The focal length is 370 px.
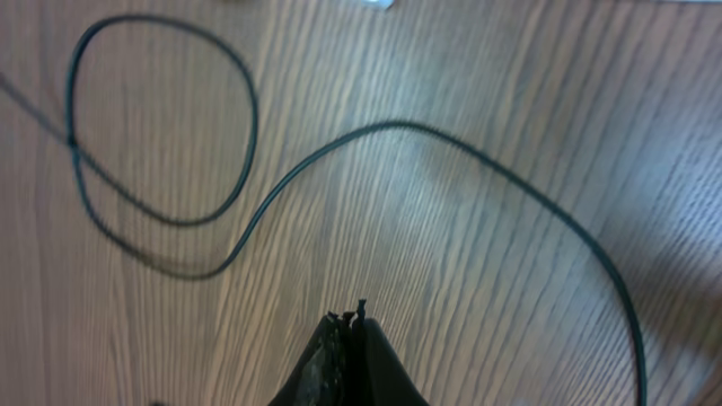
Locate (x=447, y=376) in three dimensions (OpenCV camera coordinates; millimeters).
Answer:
(70, 136, 284)

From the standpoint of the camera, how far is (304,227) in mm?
284

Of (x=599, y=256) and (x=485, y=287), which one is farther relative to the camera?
(x=485, y=287)

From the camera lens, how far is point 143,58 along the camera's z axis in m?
0.284

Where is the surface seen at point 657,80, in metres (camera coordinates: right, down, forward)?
(0.165, -0.067, 0.200)

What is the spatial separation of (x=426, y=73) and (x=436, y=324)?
179mm

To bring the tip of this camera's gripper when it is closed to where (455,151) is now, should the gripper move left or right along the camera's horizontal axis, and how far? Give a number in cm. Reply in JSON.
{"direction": "right", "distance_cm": 6.4}

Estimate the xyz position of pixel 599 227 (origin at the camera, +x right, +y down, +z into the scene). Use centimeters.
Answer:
(15.1, 1.6, 22.7)

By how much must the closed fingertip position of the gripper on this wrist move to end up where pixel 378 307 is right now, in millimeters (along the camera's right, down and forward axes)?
(16, 47, 190)

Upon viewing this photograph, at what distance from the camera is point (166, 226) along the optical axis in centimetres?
32.1

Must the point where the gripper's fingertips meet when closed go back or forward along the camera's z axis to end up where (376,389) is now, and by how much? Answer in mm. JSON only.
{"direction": "back", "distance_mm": 35}

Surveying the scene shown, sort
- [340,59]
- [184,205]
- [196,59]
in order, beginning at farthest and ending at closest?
1. [184,205]
2. [196,59]
3. [340,59]

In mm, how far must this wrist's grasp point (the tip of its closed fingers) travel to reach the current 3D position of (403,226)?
171

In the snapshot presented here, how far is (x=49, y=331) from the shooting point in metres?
0.407

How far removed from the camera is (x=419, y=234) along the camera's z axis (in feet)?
0.855

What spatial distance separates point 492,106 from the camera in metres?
0.226

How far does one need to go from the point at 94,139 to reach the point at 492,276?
348 mm

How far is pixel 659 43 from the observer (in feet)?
0.643

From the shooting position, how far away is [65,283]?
379mm

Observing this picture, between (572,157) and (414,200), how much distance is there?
0.330 feet

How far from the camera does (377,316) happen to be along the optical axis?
0.287m

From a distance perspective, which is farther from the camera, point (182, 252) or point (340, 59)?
point (182, 252)

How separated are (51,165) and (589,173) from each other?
17.55 inches

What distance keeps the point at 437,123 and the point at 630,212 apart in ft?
0.422

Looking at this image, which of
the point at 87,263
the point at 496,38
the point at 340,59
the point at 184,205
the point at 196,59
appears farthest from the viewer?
the point at 87,263

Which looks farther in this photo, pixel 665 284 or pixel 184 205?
pixel 184 205

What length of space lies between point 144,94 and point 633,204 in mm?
356
